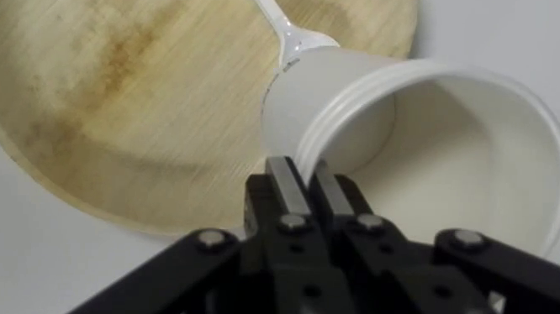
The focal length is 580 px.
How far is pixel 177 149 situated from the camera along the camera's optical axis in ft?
1.173

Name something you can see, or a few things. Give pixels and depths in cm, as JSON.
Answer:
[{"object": "plate", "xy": [108, 36], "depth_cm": 32.3}]

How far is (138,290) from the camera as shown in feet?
0.336

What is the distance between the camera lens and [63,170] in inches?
12.92

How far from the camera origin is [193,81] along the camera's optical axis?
343 millimetres

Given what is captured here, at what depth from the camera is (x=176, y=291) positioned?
103 millimetres

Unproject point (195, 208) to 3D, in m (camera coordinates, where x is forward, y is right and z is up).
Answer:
(0.357, -0.053, -0.032)

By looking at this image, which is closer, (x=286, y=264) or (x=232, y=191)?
(x=286, y=264)

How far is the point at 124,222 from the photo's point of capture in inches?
13.36

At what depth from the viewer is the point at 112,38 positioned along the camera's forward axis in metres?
0.323

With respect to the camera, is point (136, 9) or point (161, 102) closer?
point (136, 9)

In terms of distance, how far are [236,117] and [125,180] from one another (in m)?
0.079

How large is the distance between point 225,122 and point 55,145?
4.15 inches

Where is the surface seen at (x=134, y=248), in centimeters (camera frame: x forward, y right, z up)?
(40.3, -10.4, -6.6)

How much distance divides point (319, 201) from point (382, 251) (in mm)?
30

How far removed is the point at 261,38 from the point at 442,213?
6.30 inches

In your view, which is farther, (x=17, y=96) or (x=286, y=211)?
(x=17, y=96)

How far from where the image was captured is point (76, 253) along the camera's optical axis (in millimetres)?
395
